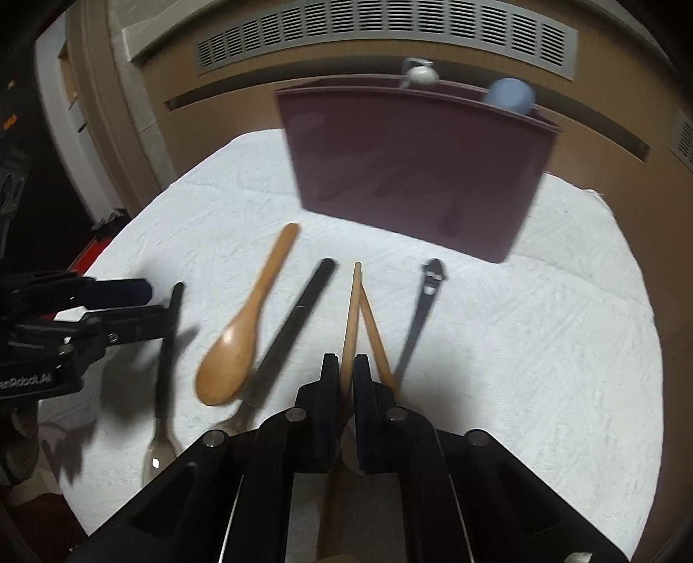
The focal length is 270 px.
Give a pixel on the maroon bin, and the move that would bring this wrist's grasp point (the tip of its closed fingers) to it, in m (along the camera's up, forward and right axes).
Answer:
[415, 168], offset (0.112, 0.016, 0.042)

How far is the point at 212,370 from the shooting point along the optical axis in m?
0.13

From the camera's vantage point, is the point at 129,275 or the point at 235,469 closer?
the point at 235,469

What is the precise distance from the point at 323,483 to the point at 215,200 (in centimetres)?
27.4

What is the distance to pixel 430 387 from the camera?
123 mm

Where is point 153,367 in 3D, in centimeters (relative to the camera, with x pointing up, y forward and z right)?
(-4.8, 13.8, -12.5)

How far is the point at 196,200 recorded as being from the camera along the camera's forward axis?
25.9cm

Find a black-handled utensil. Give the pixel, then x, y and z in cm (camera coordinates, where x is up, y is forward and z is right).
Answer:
(299, 321), at (-1.6, 15.1, -2.6)

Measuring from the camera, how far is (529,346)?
0.420 ft

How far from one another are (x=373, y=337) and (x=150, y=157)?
2.229 feet

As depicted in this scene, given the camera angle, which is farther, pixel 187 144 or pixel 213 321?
pixel 187 144

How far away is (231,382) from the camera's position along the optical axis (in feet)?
0.40

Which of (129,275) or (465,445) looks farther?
(129,275)

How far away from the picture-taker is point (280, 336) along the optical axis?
145 millimetres

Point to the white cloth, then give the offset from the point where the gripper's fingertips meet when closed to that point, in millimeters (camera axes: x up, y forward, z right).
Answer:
(541,346), offset (5, -3, 117)

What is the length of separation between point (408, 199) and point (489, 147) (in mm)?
66

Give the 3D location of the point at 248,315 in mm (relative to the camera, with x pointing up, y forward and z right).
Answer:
(-13, 150, -57)

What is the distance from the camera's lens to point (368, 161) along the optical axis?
0.513ft

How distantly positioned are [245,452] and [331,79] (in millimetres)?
259

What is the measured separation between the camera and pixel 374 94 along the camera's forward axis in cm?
11.8
